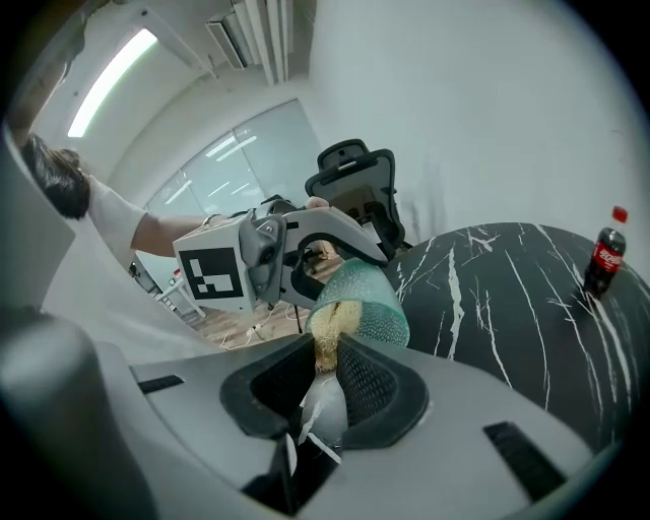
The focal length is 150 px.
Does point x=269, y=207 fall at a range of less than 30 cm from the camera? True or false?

True

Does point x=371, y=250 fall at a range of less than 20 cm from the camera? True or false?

True

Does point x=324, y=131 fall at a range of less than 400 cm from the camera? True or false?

True

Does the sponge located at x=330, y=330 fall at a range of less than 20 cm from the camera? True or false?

True

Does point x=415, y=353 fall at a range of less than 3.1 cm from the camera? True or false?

False

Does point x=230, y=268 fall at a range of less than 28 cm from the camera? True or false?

True

